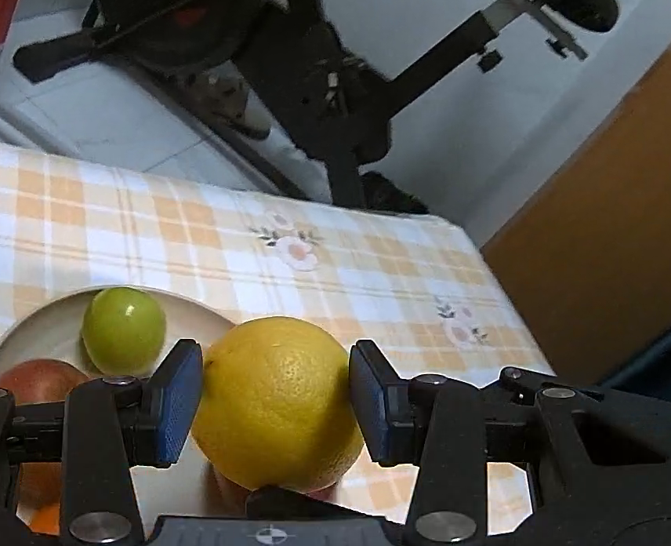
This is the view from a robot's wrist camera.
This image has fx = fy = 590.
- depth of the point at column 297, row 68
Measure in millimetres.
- Close to 1193 millimetres.
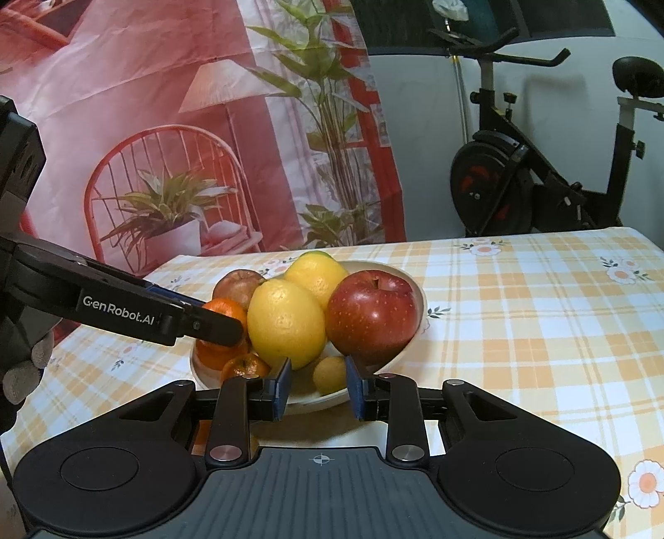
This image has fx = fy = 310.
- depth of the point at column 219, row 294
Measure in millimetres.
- Close to 258 millimetres.
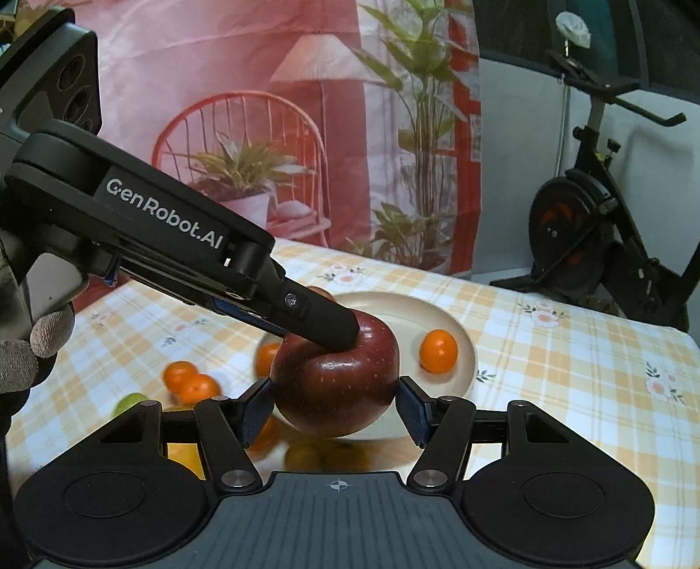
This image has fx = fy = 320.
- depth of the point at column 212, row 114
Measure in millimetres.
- Close to 583 millimetres.
